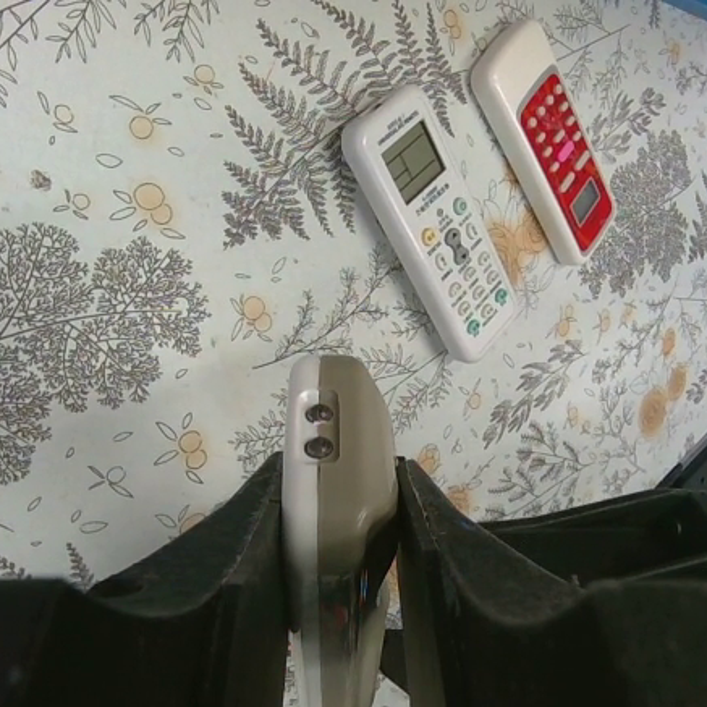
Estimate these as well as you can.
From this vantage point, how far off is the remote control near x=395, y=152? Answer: Approx. 27.6 cm
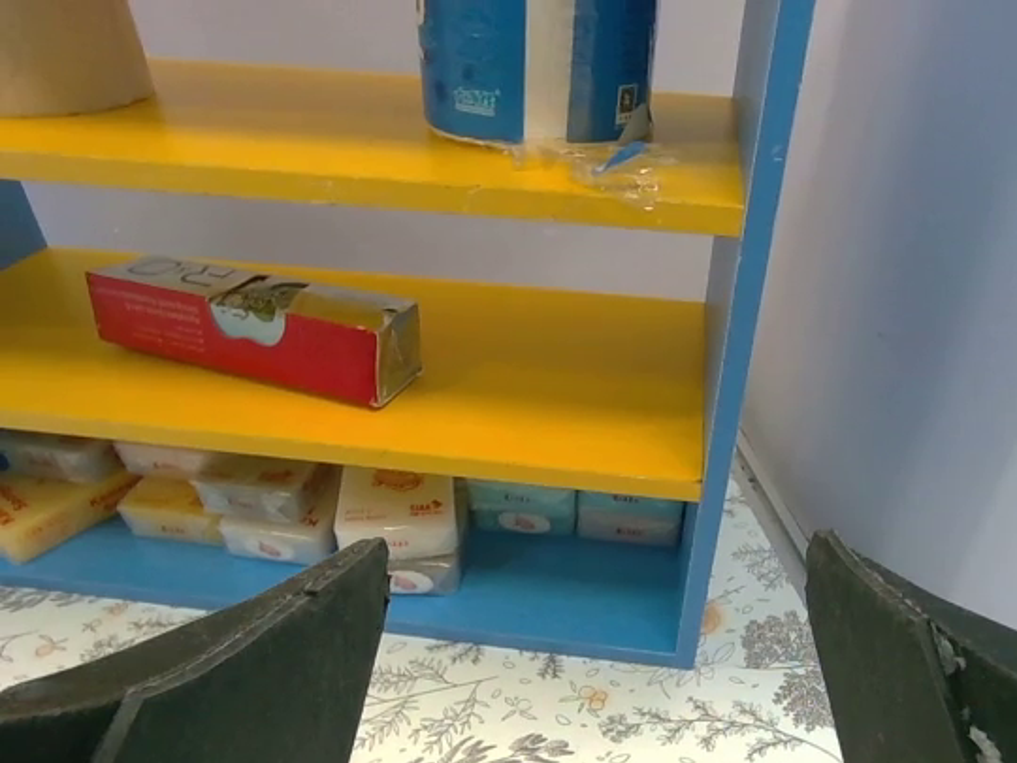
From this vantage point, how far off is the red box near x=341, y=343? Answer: Approx. 37.7 cm
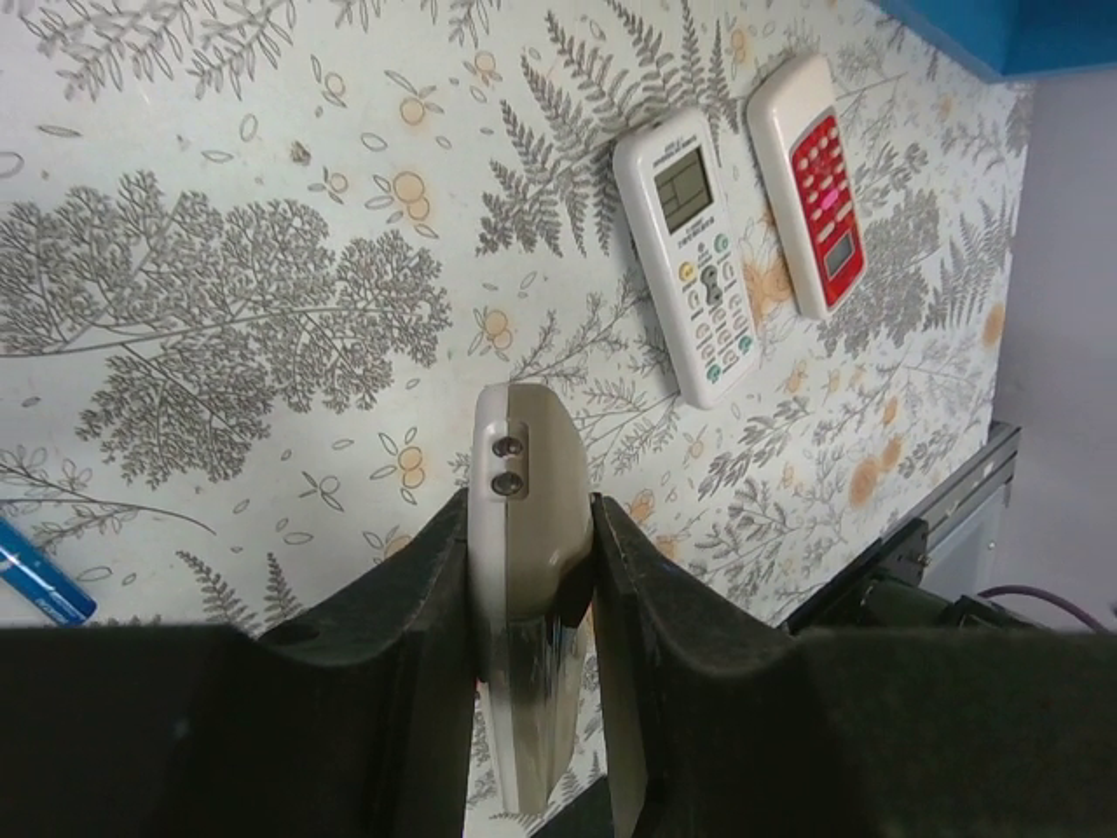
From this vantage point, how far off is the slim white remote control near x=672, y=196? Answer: Approx. 28.0 cm
